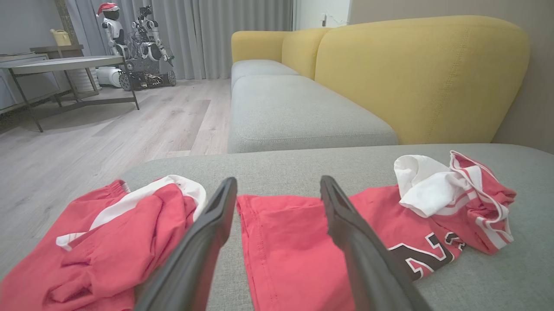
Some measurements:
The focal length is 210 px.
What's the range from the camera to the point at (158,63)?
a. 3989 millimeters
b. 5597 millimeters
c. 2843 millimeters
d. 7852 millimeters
c. 2843 millimeters
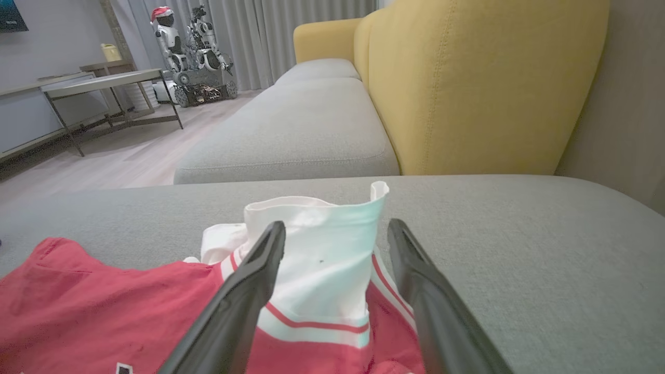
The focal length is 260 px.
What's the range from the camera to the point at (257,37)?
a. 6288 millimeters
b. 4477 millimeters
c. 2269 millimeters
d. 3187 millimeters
d. 3187 millimeters
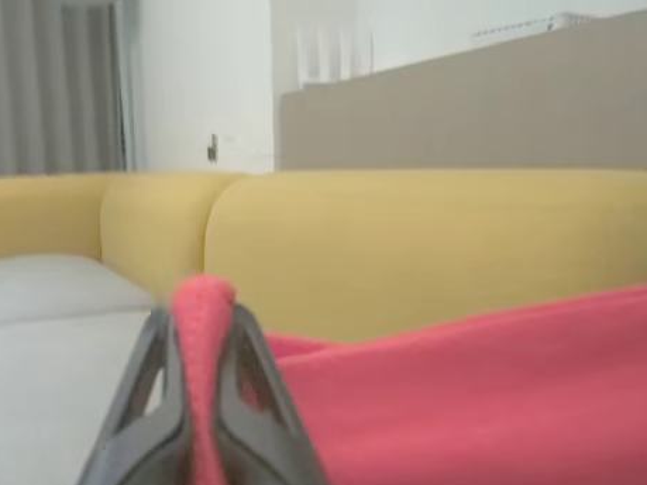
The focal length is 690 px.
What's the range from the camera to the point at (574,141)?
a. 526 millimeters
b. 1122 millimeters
b. 1122 millimeters
